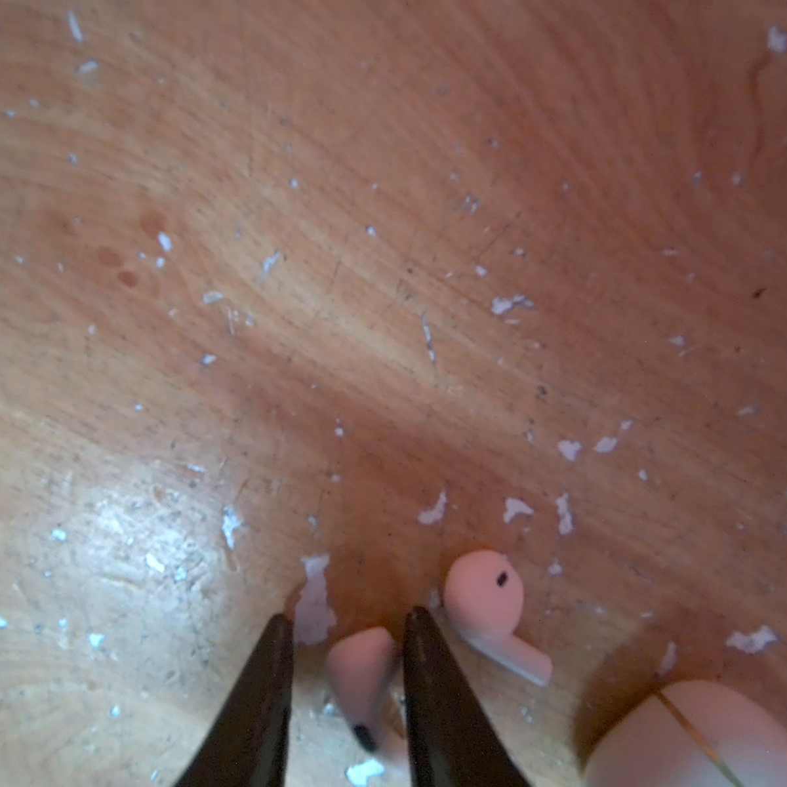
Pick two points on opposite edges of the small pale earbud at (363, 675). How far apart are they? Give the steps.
True size ≈ 2.6 cm
Endpoints: (360, 631), (369, 752)
Size in pixels = √((369 − 360)² + (752 − 631)²) = 121 px
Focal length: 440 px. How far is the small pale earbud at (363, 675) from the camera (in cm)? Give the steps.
Depth = focal length × true size ÷ size in pixels = 440 × 2.6 ÷ 121 = 9.5 cm
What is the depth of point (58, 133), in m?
0.09
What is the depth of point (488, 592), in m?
0.09
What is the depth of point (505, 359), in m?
0.10
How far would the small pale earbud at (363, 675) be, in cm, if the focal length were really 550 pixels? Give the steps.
Depth = focal length × true size ÷ size in pixels = 550 × 2.6 ÷ 121 = 11.8 cm
